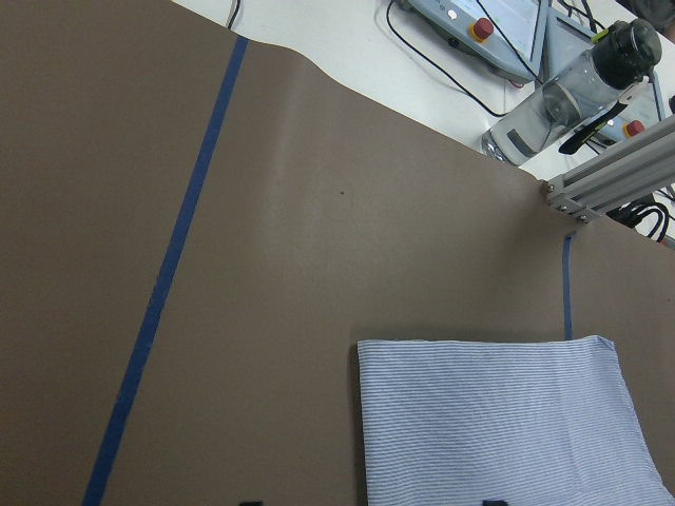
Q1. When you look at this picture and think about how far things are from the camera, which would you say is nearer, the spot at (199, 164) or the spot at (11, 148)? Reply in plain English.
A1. In the depth comparison of the spot at (199, 164) and the spot at (11, 148), the closer one is the spot at (11, 148).

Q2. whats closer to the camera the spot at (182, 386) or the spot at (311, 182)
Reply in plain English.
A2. The nearer to the camera, of the spot at (182, 386) and the spot at (311, 182), is the spot at (182, 386).

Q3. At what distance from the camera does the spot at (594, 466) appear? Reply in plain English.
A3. The range from the camera to the spot at (594, 466) is 46.2 centimeters.

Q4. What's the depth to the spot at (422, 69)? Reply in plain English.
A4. Measured from the camera, the spot at (422, 69) is 70.1 centimeters away.

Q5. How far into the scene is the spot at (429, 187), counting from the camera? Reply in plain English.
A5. The z-distance from the camera to the spot at (429, 187) is 48.7 centimeters.

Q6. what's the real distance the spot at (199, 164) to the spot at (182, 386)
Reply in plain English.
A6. The estimated distance from the spot at (182, 386) to the spot at (199, 164) is 16.7 centimeters.

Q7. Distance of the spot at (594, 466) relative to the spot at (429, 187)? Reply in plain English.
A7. The direct distance between the spot at (429, 187) and the spot at (594, 466) works out to 30.8 centimeters.

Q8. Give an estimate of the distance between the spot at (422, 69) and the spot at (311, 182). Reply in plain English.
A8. The vector from the spot at (422, 69) to the spot at (311, 182) has a length of 37.2 centimeters.

